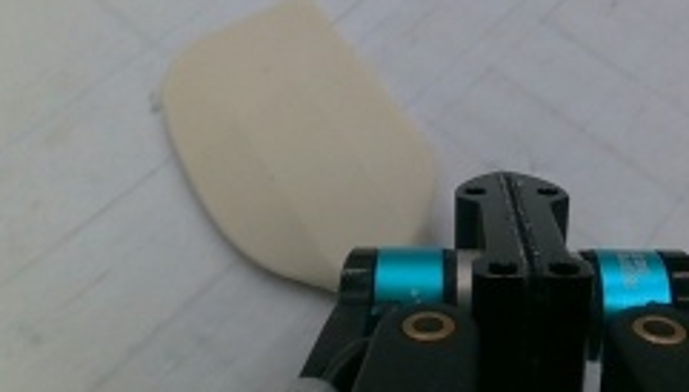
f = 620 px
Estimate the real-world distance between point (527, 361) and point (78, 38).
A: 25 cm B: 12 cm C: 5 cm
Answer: B: 12 cm
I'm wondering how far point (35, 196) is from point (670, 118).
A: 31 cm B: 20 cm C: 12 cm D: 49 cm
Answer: C: 12 cm
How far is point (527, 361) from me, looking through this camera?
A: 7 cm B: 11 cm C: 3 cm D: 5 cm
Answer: A: 7 cm
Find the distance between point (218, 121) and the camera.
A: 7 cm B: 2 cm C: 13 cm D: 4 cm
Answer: C: 13 cm
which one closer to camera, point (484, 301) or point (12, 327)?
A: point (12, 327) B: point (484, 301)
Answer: B: point (484, 301)
